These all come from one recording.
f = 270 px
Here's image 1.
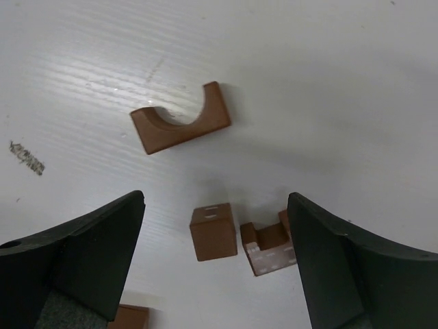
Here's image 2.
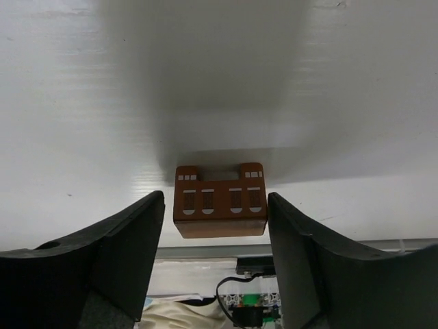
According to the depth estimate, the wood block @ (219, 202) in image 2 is 13 cm from the camera.
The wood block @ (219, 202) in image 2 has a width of 4 cm.
